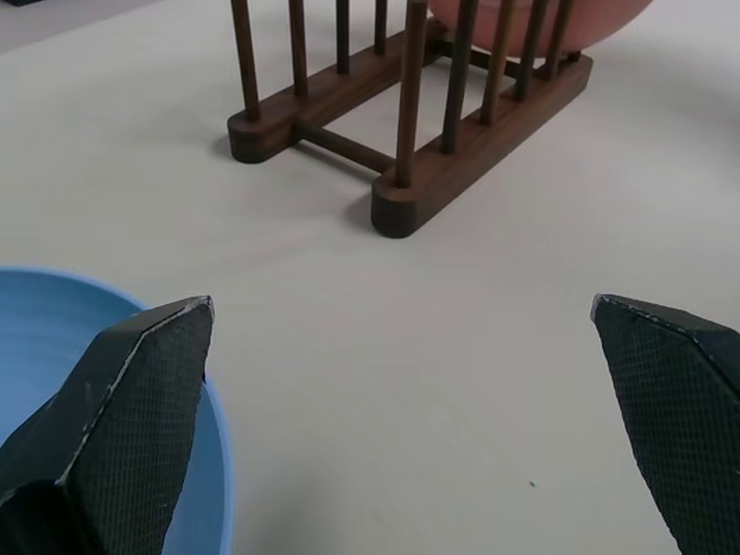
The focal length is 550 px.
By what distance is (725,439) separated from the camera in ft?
0.228

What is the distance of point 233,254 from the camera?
235 mm

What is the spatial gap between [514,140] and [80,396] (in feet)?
0.905

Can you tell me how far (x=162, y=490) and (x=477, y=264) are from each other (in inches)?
7.03

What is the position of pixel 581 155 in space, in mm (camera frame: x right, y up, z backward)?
(114, 66, -301)

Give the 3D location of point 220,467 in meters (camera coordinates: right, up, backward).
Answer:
(-0.036, -0.047, -0.135)

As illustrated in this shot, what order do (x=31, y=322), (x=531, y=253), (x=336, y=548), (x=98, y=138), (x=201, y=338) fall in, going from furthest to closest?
1. (x=98, y=138)
2. (x=531, y=253)
3. (x=31, y=322)
4. (x=336, y=548)
5. (x=201, y=338)

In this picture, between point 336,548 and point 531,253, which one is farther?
point 531,253

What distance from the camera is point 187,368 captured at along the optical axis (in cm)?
8.8

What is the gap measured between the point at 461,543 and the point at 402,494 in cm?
2.0

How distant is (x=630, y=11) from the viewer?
317 mm

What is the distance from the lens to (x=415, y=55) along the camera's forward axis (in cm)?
20.8

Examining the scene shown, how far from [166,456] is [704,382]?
73 mm

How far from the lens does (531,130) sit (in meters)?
0.315

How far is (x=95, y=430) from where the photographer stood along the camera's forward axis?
0.060m

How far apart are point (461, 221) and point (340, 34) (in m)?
0.145

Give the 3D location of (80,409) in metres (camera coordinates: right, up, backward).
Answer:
(-0.033, -0.015, -0.062)

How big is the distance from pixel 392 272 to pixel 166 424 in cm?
15.8

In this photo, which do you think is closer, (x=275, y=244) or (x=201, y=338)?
(x=201, y=338)

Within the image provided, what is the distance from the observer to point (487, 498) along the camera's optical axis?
159mm

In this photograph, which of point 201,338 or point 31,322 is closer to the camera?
point 201,338

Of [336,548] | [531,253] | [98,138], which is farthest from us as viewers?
[98,138]

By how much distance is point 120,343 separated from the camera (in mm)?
73
